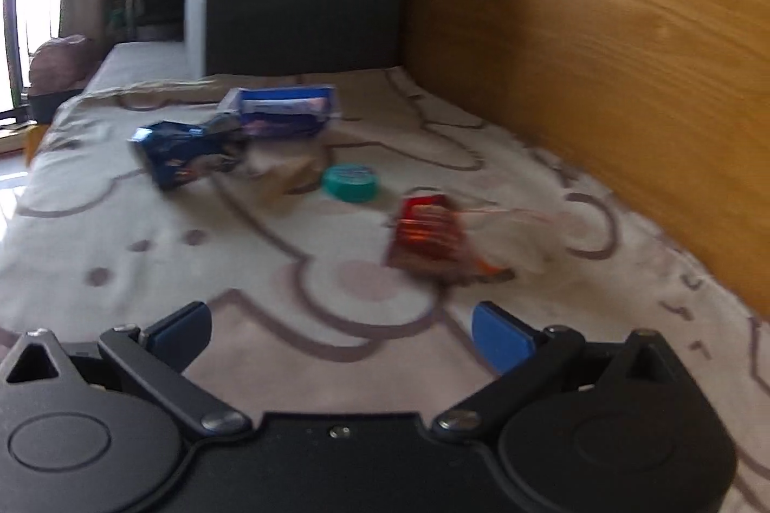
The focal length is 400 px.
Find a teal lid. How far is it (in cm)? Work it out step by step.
Position in the image: (352, 182)
Opposite edges: (322, 179), (378, 187)
Size in pixels = sqrt((378 - 322)^2 + (187 - 179)^2) = 57 px
Actual size ≈ 5.3 cm
Depth = focal length * actual size / size in pixels = 400 * 5.3 / 57 = 37.2 cm
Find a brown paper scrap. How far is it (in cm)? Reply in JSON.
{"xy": [282, 170], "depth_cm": 38.0}
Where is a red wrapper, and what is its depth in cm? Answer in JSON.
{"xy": [425, 232], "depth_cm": 28.5}
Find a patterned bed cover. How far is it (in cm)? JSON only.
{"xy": [227, 261], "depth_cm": 28.0}
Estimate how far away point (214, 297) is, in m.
0.25
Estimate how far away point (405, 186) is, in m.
0.40
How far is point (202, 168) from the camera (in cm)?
34.8
